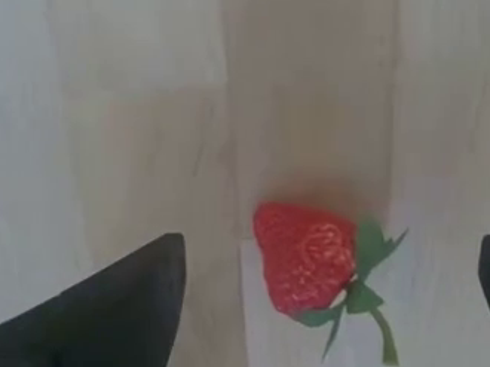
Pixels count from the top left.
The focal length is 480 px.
- Robot, how far are your fingertips from the strawberry @ 309,260? Answer in a sentence.
- The gap from the gripper tips to the strawberry @ 309,260 is around 1.0 cm.
